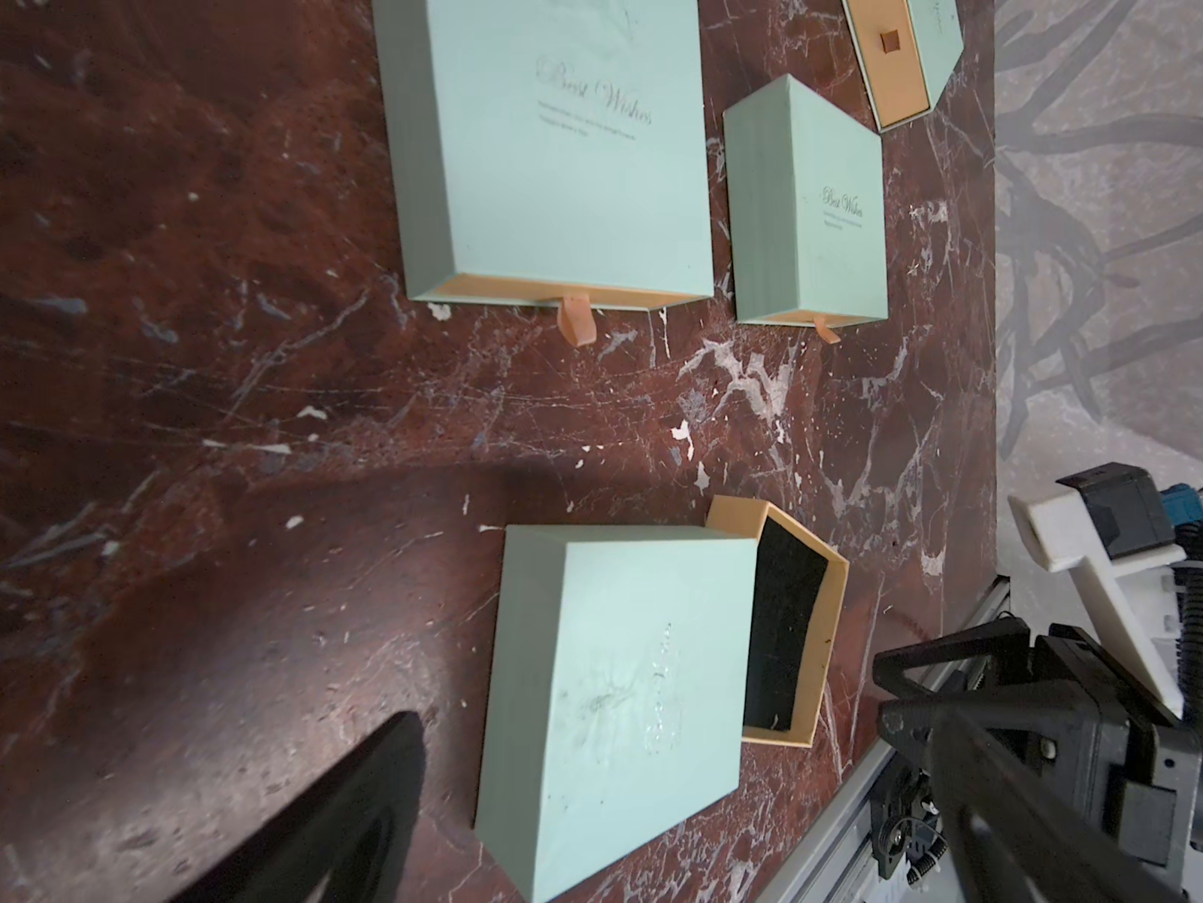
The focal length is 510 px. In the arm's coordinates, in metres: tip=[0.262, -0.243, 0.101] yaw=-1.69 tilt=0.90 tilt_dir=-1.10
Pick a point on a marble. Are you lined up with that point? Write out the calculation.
Marble: at (254, 449)
Going straight down, the gripper lands at: (466, 621)
Error right in the image ~ -0.050 m
Error up in the image ~ 0.051 m
Image right, in the arm's axes = (cos(yaw), sin(yaw)) = (cos(-1.69), sin(-1.69)) = (-0.119, -0.993)
Image up, in the arm's axes = (-sin(yaw), cos(yaw)) = (0.993, -0.119)
Move = error right * image right + error up * image up = -0.050 * (-0.119, -0.993) + 0.051 * (0.993, -0.119) = (0.057, 0.044) m
New position = tip + move = (0.262, -0.243) + (0.057, 0.044) = (0.319, -0.199) m
Distance to move = sqrt(0.057**2 + 0.044**2) = 0.072 m
Lined up (within 0.02 m)? 0.072 >= 0.02, so no
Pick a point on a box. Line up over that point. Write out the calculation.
Box: at (625, 606)
Going straight down, the gripper lands at: (466, 621)
Error right in the image ~ 0.034 m
Error up in the image ~ 0.005 m
Image right, in the arm's axes = (cos(yaw), sin(yaw)) = (cos(-1.69), sin(-1.69)) = (-0.119, -0.993)
Image up, in the arm's axes = (-sin(yaw), cos(yaw)) = (0.993, -0.119)
Move = error right * image right + error up * image up = 0.034 * (-0.119, -0.993) + 0.005 * (0.993, -0.119) = (0.001, -0.034) m
New position = tip + move = (0.262, -0.243) + (0.001, -0.034) = (0.263, -0.277) m
Distance to move = sqrt(0.001**2 + (-0.034)**2) = 0.034 m
Lined up before the move (within 0.02 m)? 0.034 >= 0.02, so no
